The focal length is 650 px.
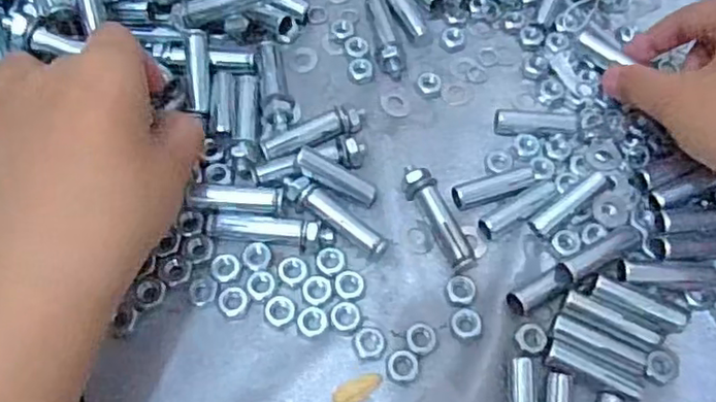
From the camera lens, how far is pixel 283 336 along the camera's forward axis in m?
0.273

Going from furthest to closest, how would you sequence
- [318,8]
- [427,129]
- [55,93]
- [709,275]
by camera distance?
[318,8] → [427,129] → [709,275] → [55,93]

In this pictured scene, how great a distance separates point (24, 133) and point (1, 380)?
8.4 centimetres

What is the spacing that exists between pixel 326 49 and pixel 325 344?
0.524ft

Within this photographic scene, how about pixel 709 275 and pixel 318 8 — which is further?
pixel 318 8

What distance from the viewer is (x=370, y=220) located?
29.8 cm

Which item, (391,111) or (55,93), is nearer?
(55,93)

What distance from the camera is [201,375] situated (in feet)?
0.871

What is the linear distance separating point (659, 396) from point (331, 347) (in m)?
0.136

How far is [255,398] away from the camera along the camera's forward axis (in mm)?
262

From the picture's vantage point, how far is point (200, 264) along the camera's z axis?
287mm

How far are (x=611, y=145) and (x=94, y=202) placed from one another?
23.8 cm

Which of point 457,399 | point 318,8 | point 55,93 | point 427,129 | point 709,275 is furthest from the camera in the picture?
point 318,8

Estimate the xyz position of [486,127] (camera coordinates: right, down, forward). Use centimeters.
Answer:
(6.5, -3.7, 33.2)

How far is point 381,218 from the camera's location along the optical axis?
0.983 feet

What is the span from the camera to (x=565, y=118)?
329 millimetres

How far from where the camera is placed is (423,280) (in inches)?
11.36

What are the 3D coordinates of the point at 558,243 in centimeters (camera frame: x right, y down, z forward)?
(9.1, 1.9, 29.6)

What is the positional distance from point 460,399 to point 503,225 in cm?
8.1

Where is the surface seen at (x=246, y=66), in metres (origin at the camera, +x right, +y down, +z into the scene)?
(-0.057, -0.068, 0.332)

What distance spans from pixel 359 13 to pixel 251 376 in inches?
7.95

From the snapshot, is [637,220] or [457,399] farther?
[637,220]

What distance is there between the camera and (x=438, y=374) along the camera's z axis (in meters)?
0.268
